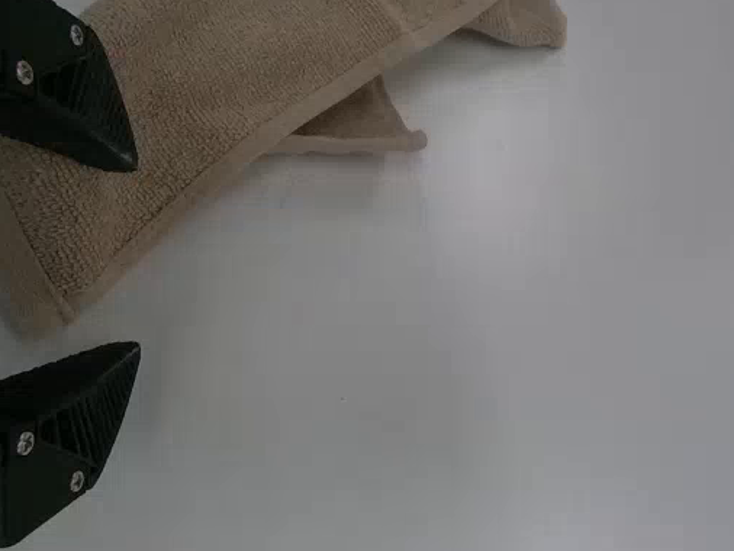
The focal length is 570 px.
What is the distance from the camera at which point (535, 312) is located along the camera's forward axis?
27.2cm

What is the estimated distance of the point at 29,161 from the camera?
17.8cm

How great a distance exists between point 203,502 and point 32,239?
101 millimetres

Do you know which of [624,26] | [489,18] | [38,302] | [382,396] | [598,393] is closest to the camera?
[38,302]

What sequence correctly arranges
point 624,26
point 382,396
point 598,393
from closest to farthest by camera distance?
point 382,396 < point 598,393 < point 624,26

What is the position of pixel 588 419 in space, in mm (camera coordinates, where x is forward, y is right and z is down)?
(258, 97, 64)

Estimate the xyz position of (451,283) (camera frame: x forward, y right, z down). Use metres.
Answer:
(0.260, 0.038, 0.003)

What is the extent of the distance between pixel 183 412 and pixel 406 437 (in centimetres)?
8.4

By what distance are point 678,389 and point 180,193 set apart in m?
0.25

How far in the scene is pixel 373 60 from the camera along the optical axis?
25.9cm

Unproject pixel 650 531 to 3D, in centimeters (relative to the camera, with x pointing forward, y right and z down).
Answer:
(24.7, 11.9, 10.8)

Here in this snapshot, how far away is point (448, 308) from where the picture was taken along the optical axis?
10.00 inches

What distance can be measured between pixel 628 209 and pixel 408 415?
0.633 ft

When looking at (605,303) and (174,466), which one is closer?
(174,466)

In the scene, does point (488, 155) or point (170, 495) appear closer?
point (170, 495)

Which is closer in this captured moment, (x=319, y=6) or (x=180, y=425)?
(x=180, y=425)

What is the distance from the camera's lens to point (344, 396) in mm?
218

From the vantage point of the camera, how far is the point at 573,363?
26.8 centimetres

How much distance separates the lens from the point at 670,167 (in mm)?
364

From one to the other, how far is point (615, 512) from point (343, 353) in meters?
0.13

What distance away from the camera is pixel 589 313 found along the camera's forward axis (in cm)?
28.5

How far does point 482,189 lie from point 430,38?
79mm

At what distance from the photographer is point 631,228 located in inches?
12.77
